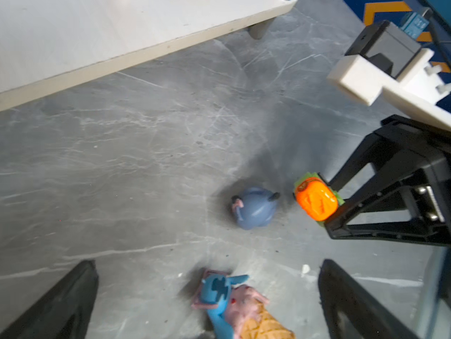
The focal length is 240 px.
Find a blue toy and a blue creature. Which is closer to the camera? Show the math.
Blue toy: at (253, 206), depth ≈ 20.7 cm
Blue creature: at (213, 295), depth ≈ 17.5 cm
Comparison: 17.5 < 20.7
Closer to the camera: blue creature
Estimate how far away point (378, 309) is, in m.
0.068
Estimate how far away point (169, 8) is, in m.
0.216
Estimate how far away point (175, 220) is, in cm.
21.0
